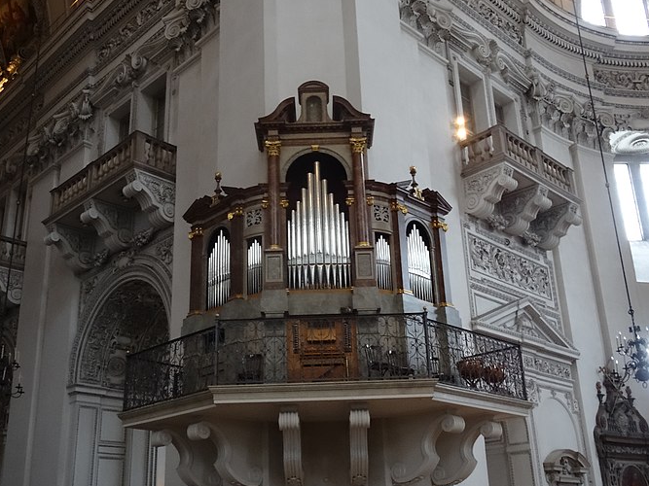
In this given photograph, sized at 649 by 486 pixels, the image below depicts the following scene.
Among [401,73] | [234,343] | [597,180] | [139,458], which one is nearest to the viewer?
[234,343]

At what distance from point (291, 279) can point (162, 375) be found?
1.87 metres

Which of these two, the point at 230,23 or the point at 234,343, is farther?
the point at 230,23

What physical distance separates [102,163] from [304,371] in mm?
6321

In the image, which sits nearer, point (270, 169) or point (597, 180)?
point (270, 169)

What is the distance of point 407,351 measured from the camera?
7.91 m

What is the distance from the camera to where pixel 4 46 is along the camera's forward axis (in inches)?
759

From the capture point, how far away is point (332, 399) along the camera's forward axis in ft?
24.0

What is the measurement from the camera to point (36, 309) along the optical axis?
14487 mm

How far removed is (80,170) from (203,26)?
3.53 metres

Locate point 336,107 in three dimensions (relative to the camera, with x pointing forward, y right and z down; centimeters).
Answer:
(928, 14, -169)

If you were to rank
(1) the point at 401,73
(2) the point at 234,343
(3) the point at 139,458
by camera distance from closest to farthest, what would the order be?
(2) the point at 234,343, (1) the point at 401,73, (3) the point at 139,458

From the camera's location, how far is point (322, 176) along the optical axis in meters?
8.99

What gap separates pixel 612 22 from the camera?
18.6m

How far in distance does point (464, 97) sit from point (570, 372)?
5359 millimetres

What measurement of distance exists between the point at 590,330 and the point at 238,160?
25.8 feet

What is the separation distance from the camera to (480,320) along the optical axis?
36.9ft

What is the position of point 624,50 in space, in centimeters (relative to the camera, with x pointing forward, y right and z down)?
(1730, 688, -443)

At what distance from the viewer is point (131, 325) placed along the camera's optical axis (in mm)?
13766

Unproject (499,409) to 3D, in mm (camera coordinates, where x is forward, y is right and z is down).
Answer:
(8095, 1905, 1816)

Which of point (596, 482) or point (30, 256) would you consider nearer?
point (596, 482)

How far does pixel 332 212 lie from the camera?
8.53m

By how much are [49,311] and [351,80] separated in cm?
787
